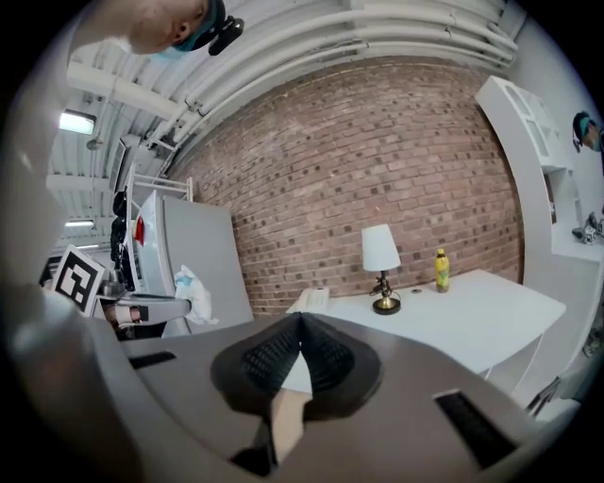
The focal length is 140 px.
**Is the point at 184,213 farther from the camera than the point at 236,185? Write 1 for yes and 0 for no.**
0

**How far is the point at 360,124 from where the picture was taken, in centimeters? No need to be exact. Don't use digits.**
seventy-one centimetres

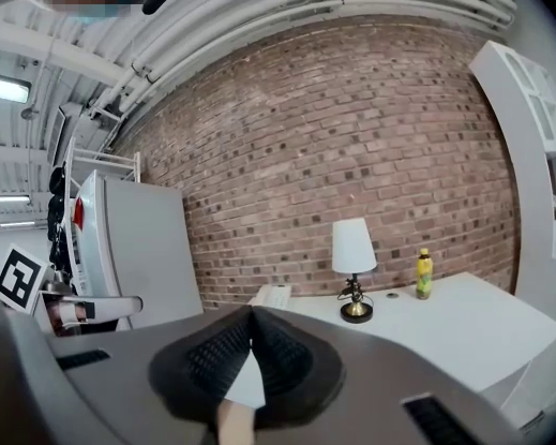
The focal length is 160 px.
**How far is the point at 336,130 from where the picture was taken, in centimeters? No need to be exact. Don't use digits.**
seventy-six centimetres

